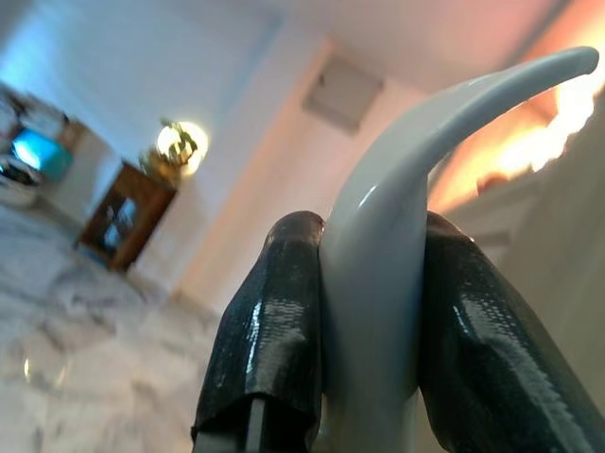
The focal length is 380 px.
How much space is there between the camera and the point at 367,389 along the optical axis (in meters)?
0.071

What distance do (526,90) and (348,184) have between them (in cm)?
3.3

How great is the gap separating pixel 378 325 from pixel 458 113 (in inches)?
1.50

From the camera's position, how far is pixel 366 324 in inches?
2.67

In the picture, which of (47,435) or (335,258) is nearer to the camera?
(335,258)

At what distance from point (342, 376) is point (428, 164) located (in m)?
0.041

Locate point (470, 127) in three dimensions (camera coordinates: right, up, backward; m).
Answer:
(0.027, 0.015, -0.062)

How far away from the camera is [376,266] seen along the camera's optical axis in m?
0.065

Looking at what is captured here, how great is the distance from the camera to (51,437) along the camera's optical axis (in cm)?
109.1

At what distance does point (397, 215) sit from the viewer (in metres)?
0.063

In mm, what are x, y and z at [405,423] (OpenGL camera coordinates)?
(20, -40, -76)

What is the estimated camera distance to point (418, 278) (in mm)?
68

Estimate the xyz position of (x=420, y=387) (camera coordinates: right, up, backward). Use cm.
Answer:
(2.2, -3.1, -7.1)

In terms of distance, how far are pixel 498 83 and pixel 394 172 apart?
0.071 ft

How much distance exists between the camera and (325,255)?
6.8cm

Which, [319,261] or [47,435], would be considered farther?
[47,435]

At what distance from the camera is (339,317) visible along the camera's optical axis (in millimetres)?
68

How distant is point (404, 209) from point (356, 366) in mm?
30

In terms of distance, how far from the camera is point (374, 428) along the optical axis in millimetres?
75
